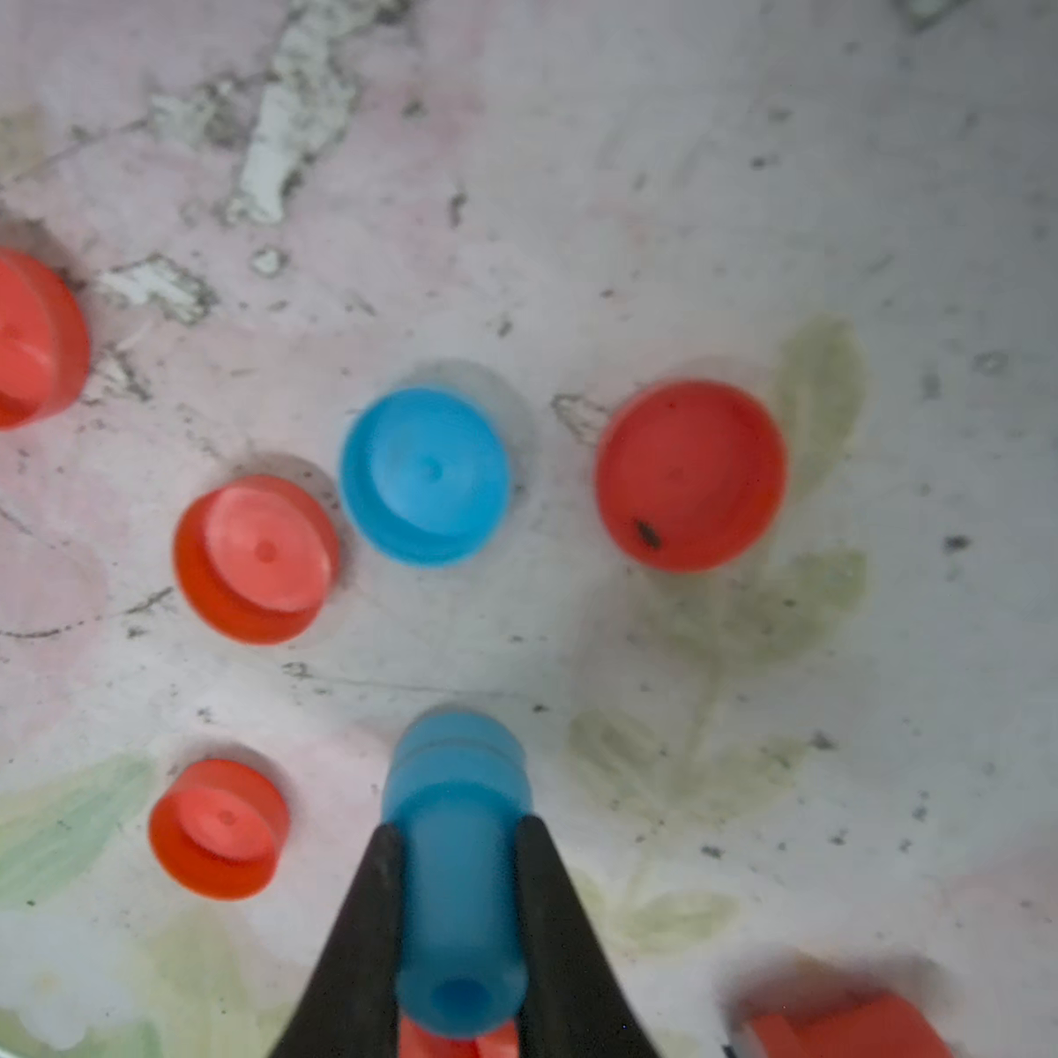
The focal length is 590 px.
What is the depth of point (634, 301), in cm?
8.6
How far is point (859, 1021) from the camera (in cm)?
11.1
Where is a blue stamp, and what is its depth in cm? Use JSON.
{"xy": [458, 778], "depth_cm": 9.3}
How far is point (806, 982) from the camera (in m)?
0.12
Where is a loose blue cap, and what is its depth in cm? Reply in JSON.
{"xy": [425, 473], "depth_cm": 9.5}
